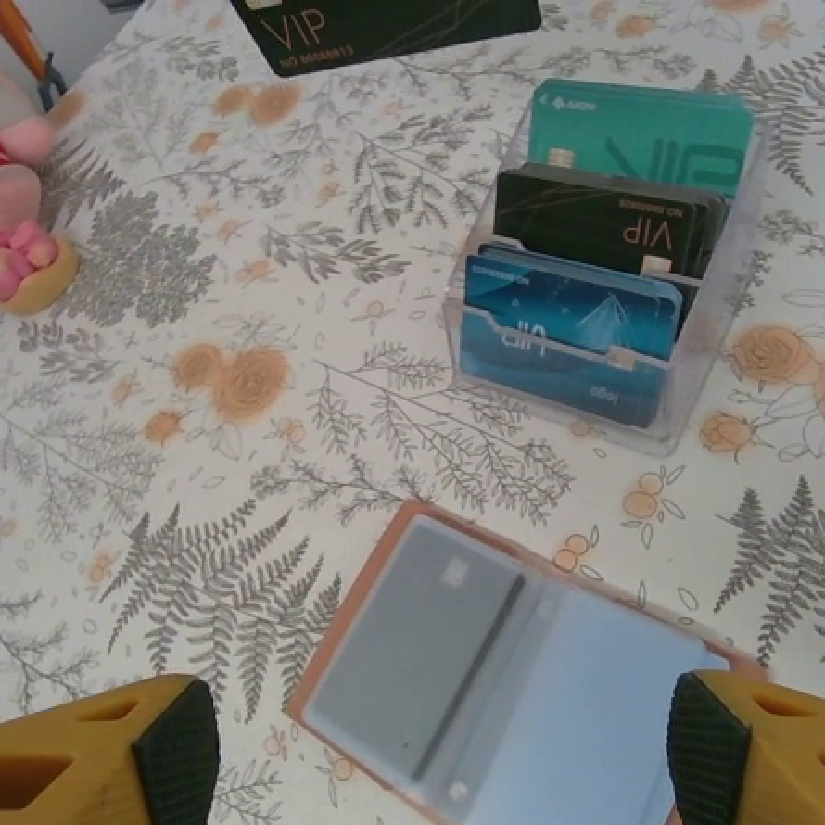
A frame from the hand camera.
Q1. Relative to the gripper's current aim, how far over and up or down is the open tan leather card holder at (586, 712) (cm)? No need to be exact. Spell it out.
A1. right: five centimetres, down: thirteen centimetres

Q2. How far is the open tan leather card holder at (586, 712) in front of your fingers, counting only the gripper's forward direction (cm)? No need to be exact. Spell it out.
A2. twelve centimetres

